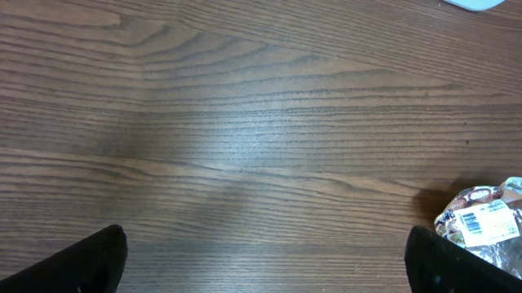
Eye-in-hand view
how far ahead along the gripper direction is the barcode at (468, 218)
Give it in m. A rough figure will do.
Along the tool axis, the barcode at (468, 218) sits beyond the tool tip by 0.13 m.

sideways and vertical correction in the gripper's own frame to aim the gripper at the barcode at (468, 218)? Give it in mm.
The sideways and vertical offset from the gripper's axis to the barcode at (468, 218) is 204 mm to the right and 106 mm down.

